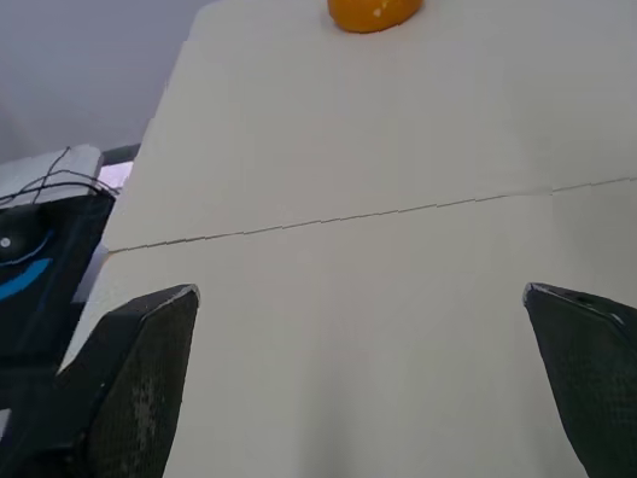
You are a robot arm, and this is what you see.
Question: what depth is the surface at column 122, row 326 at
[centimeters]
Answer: 7.3 cm

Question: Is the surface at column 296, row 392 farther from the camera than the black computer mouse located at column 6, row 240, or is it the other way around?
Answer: the black computer mouse located at column 6, row 240

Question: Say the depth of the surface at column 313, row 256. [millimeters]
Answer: 245 mm

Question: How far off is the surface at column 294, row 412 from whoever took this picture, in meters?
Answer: 0.186 m

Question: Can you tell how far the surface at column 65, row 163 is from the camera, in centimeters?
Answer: 72.6 cm

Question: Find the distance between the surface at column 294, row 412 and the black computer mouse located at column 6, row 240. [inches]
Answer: 19.4 in

